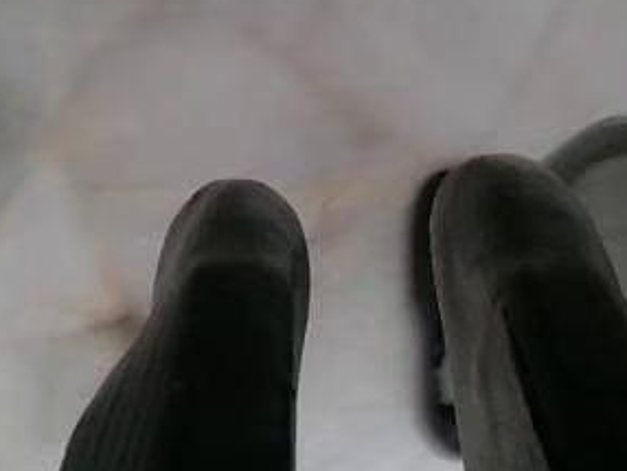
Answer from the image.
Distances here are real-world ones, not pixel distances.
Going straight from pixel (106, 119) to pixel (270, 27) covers 13 cm.
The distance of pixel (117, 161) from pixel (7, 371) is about 16 cm.
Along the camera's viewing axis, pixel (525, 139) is 61 cm out.
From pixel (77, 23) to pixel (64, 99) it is 5 cm.
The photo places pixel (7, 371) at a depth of 62 cm.
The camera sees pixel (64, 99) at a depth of 61 cm.
